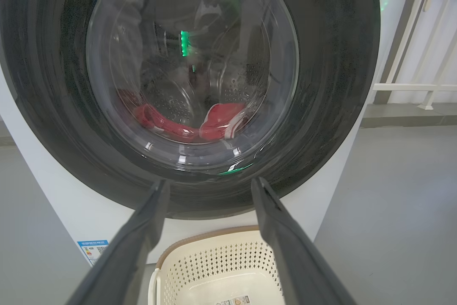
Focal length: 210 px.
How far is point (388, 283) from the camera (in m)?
0.45
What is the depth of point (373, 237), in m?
0.56
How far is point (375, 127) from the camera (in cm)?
114.1
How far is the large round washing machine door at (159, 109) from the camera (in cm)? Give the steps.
Real size ≈ 45.0 cm
Opposite edges: (18, 109), (361, 109)
Apparent size = 361 - 18 = 343 px
Distance = focal length * real size / apparent size = 210 * 45.0 / 343 = 27.6 cm
